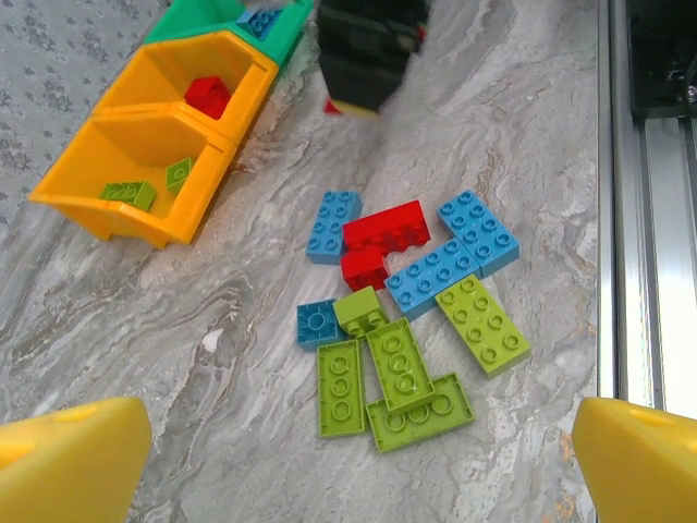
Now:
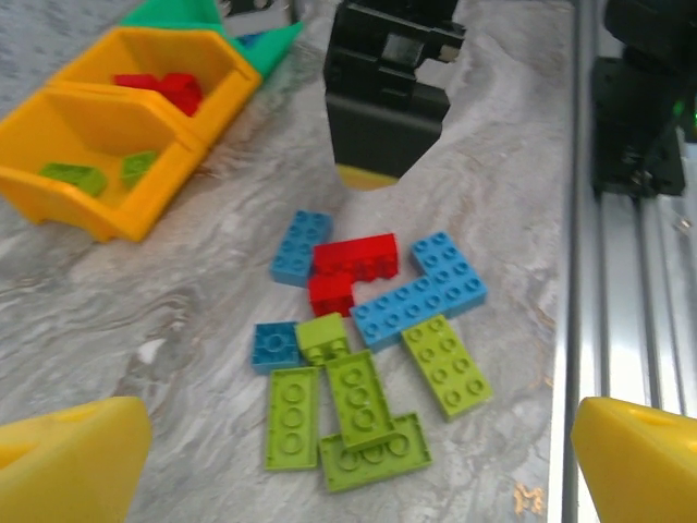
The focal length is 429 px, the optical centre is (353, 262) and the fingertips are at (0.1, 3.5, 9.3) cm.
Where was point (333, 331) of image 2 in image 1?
[368, 304]
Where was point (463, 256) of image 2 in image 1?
[491, 213]
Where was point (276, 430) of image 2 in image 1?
[326, 401]
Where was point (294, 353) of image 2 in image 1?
[336, 328]
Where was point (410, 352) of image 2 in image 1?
[445, 315]
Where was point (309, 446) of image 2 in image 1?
[358, 412]
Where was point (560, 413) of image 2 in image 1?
[606, 359]
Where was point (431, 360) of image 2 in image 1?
[465, 320]
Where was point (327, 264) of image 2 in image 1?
[356, 240]
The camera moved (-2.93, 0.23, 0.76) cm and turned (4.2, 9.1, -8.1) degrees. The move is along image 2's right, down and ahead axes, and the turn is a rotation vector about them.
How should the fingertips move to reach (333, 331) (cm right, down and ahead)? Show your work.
In image 1: (368, 304)
Lens distortion: small
Without the rotation = (368, 304) rotated by (-4.2, -9.1, 8.1) degrees = (291, 333)
Disparity in x = 291 - 333 = -42 px
Pixels from centre = 291 - 353 = -62 px
Depth = (focal length × move right - pixels from centre × move ahead) / disparity = (429 × (-2.93) - (-62) × 0.76) / (-42) = (-1256.97 - (-47.12)) / (-42) = -1209.85 / (-42) = 28.8 cm
Right of the camera = (x - centre x) × depth / focal length = (333 - 353) × 28.8 / 429 = -1.3 cm
Down from the camera = (y - centre y) × depth / focal length = (331 - 262) × 28.8 / 429 = 4.6 cm
Offset = (right, down, depth) - fingertips = (-1.3, 4.6, 28.8) - (0.1, 3.5, 9.3) = (-1.4, 1.1, 19.5) cm
Would the fingertips close on that exact spot? no
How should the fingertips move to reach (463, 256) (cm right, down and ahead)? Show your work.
In image 1: (491, 213)
Lens distortion: small
Without the rotation = (491, 213) rotated by (-4.2, -9.1, 8.1) degrees = (422, 260)
Disparity in x = 422 - 463 = -41 px
Pixels from centre = 422 - 353 = 69 px
Depth = (focal length × move right - pixels from centre × move ahead) / disparity = (429 × (-2.93) - 69 × 0.76) / (-41) = (-1256.97 - 52.44) / (-41) = -1309.41 / (-41) = 31.9 cm
Right of the camera = (x - centre x) × depth / focal length = (463 - 353) × 31.9 / 429 = 8.2 cm
Down from the camera = (y - centre y) × depth / focal length = (256 - 262) × 31.9 / 429 = -0.4 cm
Offset = (right, down, depth) - fingertips = (8.2, -0.4, 31.9) - (0.1, 3.5, 9.3) = (8.1, -3.9, 22.6) cm
Would the fingertips close on that exact spot? no
